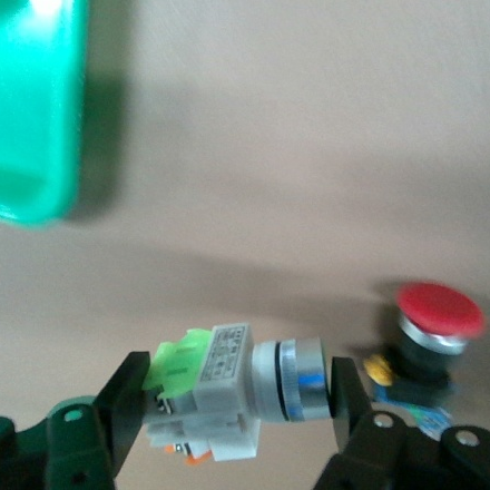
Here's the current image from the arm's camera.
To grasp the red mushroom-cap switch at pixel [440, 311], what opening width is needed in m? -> approximately 0.038 metres
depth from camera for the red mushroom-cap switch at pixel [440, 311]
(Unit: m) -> approximately 0.193 metres
